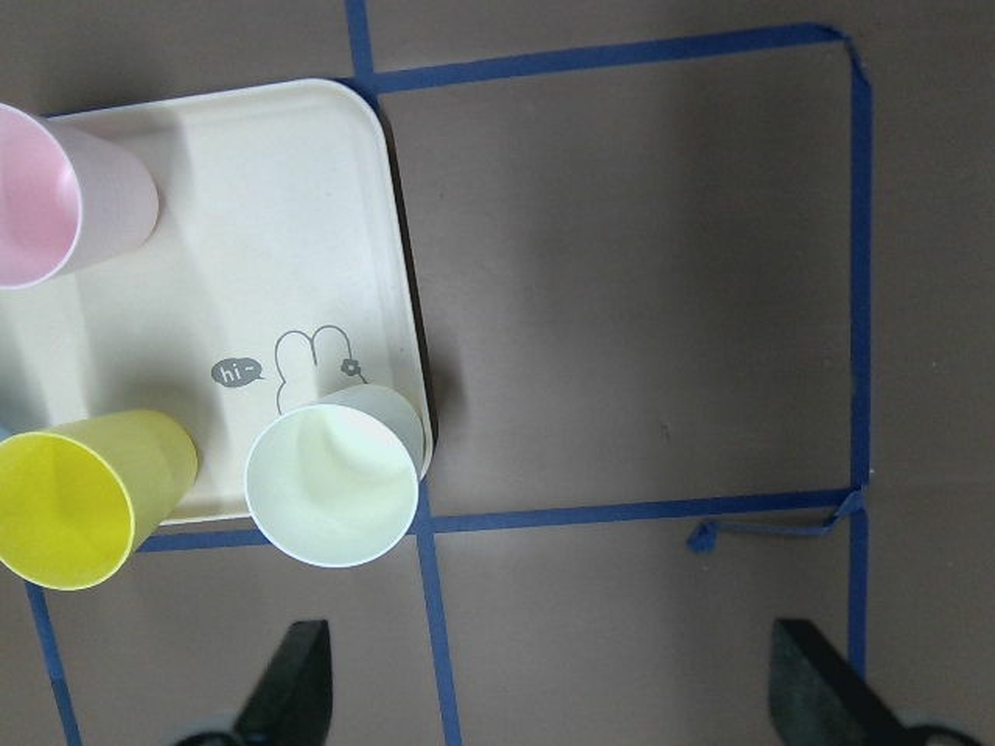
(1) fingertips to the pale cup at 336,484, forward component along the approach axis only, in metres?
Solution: 0.219 m
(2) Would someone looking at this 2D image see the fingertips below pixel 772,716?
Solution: no
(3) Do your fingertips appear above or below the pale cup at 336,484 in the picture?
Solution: below
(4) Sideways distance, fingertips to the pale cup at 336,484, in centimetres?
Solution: 10.0 cm left
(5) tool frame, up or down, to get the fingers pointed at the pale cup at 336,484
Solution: down
